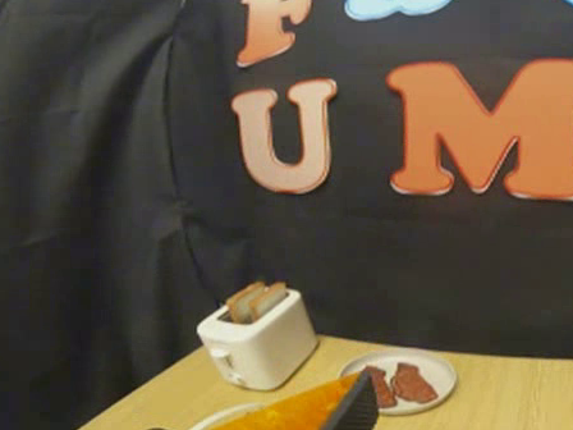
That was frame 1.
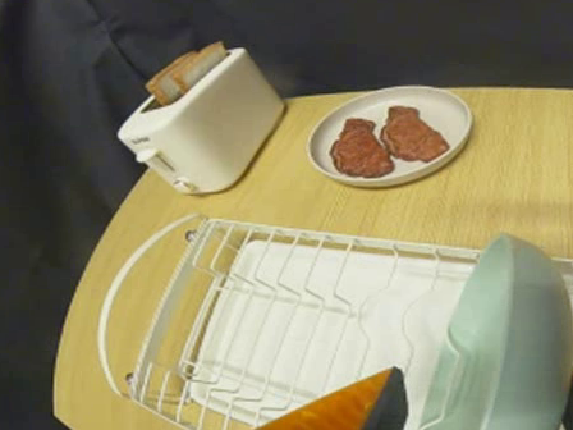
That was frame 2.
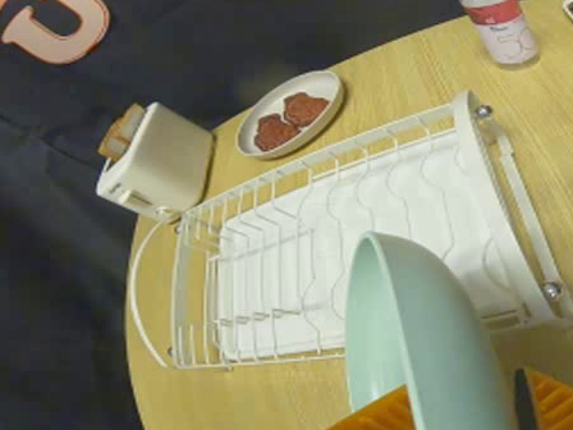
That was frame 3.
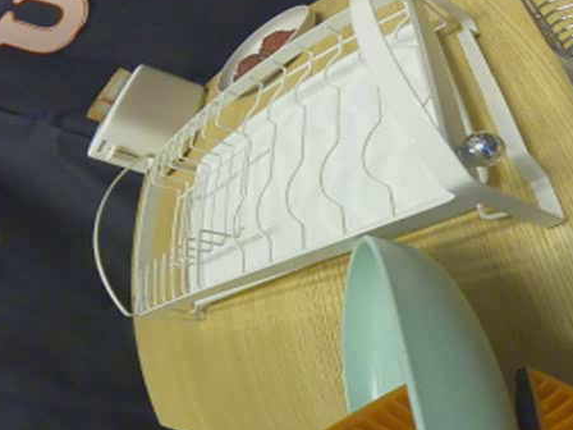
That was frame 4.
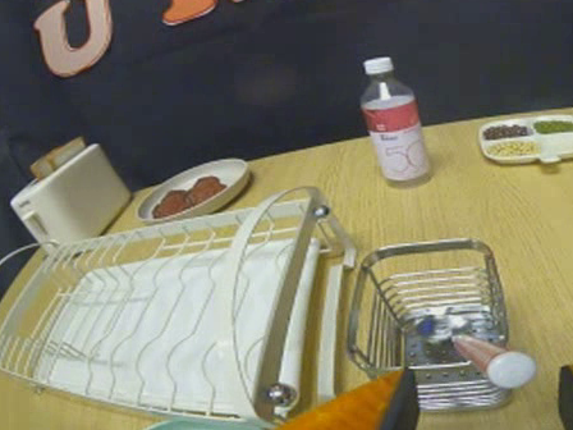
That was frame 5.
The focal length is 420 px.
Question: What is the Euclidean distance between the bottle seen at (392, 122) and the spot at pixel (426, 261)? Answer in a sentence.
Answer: My estimate is 18.4 centimeters.

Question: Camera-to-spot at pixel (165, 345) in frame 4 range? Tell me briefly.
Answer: Roughly 56.4 centimeters from the viewpoint.

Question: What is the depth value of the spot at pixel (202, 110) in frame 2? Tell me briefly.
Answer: Depth: 50.1 centimeters.

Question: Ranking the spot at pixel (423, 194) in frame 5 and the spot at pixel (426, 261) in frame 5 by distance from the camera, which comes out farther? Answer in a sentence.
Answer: That would be the spot at pixel (423, 194) in frame 5.

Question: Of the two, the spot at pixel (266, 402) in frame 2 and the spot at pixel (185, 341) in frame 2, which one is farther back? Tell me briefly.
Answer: the spot at pixel (185, 341) in frame 2

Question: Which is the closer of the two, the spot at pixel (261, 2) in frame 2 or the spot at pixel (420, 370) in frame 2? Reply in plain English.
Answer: The spot at pixel (420, 370) in frame 2, by the look of it.

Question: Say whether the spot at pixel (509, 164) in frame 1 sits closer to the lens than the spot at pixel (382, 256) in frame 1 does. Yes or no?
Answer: yes

